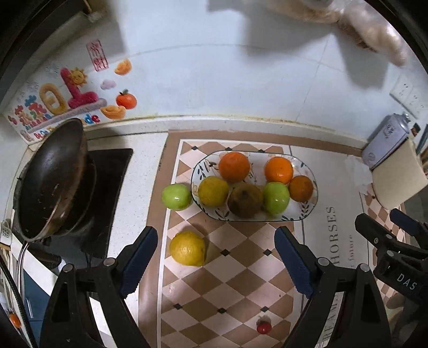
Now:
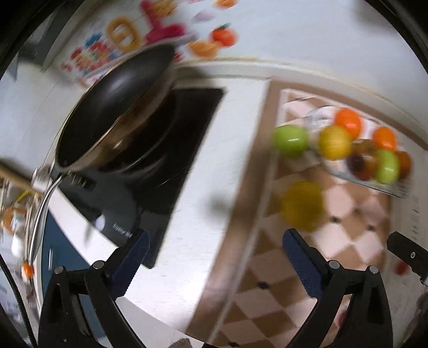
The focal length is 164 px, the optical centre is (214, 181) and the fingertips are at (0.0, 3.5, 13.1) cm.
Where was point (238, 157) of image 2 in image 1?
[142, 213]
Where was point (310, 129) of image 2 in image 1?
[195, 182]
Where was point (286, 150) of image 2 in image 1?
[173, 207]
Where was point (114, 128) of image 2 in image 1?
[57, 207]
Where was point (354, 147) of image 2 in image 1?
[231, 193]
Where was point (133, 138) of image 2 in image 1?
[70, 209]
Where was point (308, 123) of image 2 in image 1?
[195, 175]
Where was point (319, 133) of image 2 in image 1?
[198, 188]
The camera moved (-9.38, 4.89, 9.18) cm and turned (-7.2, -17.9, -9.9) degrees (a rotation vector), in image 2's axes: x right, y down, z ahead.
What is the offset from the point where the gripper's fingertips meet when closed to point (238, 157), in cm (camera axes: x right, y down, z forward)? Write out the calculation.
Same point in image 1: (142, 213)
Lens distortion: too large to triangulate
Depth ≈ 27.1 cm
Right of the camera = (x - centre x) × depth / focal length = (238 - 214) × 27.1 / 164 = 4.0 cm
Down from the camera = (y - centre y) × depth / focal length = (157 - 181) × 27.1 / 164 = -4.0 cm
Offset = (right, down, depth) - fingertips = (4.0, -4.0, 27.1) - (0.0, 3.5, 13.1) = (4.0, -7.5, 14.0) cm
Between the fingers? no
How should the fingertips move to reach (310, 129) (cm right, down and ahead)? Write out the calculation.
Same point in image 1: (195, 182)
Lens distortion: too large to triangulate
Depth ≈ 23.2 cm
Right of the camera ≈ 16.0 cm
Down from the camera ≈ -8.7 cm
Offset = (right, down, depth) - fingertips = (16.0, -8.7, 23.2) - (0.0, 3.5, 13.1) = (16.0, -12.2, 10.1) cm
Between the fingers? no
